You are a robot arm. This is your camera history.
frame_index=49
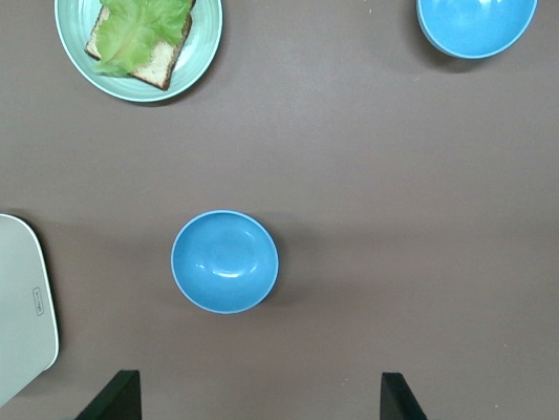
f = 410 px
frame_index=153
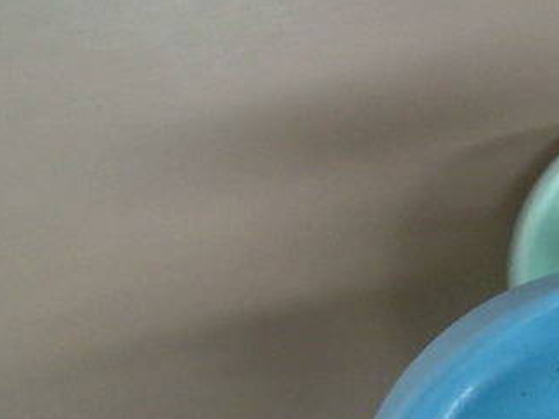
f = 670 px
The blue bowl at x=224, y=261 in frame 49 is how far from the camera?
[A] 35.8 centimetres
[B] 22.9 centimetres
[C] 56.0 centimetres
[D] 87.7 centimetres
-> C
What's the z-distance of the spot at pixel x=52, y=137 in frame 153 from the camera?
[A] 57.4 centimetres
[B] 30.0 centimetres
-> B
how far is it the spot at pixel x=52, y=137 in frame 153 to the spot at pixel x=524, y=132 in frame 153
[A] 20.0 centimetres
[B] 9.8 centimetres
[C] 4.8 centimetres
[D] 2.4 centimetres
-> A
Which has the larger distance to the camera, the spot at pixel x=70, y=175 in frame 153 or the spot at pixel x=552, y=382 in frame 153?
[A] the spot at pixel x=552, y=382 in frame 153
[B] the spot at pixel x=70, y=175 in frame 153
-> B
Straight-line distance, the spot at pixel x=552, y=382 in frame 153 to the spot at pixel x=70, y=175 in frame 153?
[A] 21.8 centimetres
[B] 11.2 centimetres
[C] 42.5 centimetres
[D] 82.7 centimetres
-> A
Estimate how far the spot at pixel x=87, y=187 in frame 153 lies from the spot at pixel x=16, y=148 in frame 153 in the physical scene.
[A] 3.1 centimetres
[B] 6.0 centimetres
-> A
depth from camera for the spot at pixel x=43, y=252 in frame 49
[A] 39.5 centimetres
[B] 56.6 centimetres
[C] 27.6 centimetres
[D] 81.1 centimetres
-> B
